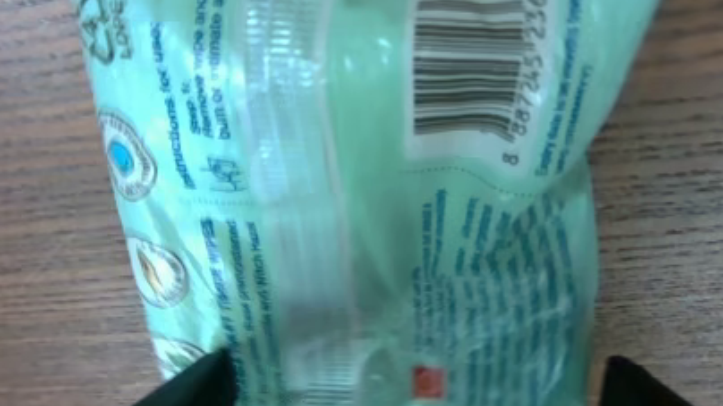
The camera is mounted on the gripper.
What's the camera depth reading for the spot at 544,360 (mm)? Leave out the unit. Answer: 89
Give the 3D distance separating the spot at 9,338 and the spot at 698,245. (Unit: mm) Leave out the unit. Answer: 152
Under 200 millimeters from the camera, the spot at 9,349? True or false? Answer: true
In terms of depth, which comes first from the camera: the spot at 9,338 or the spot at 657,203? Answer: spot at 657,203
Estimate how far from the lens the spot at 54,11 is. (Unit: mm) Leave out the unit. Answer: 106
